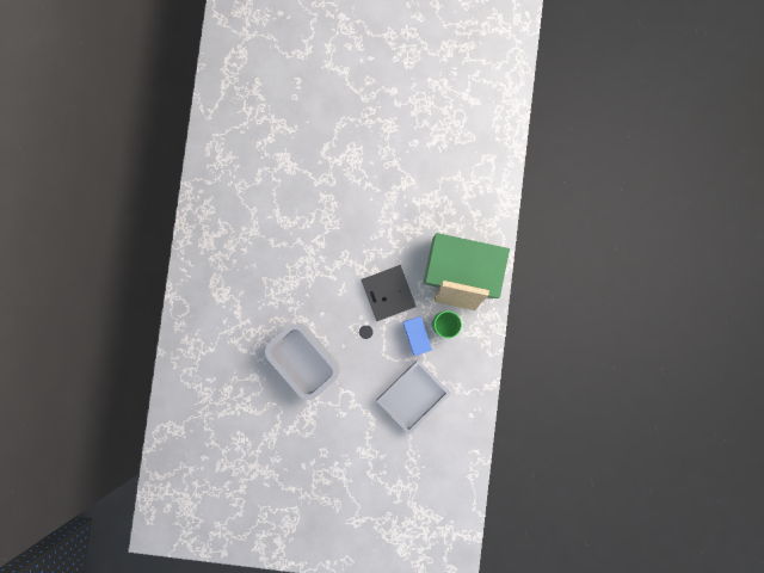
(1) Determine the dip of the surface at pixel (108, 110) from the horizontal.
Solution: 90 degrees
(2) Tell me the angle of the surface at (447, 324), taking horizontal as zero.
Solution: 0 degrees
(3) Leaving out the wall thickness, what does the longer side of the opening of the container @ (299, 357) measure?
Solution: 9 cm
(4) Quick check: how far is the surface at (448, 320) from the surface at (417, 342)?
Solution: 6 cm
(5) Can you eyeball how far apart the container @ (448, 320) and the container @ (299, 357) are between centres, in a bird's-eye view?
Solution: 23 cm
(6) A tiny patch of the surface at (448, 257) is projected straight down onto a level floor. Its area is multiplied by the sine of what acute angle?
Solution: 90 degrees
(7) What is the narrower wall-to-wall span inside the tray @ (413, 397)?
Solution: 6 cm
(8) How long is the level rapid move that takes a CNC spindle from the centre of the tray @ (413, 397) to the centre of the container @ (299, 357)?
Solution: 18 cm
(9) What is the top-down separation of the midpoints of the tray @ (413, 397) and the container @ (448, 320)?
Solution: 12 cm
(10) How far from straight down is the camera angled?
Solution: 3 degrees
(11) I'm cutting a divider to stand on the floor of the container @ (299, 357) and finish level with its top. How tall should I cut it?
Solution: 3 cm
